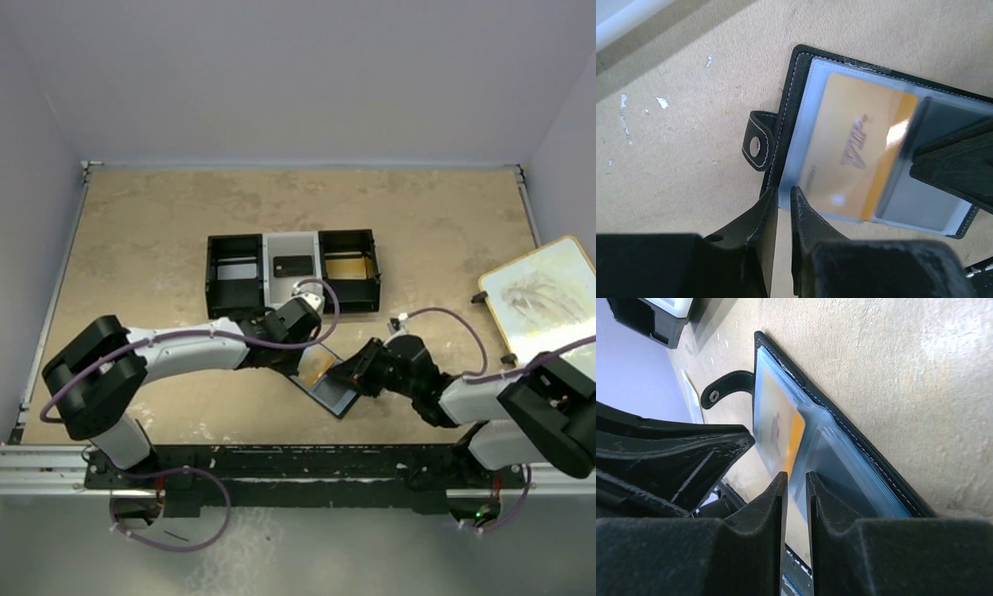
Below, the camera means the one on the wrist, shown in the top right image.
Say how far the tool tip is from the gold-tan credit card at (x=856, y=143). Around 2.1 in.
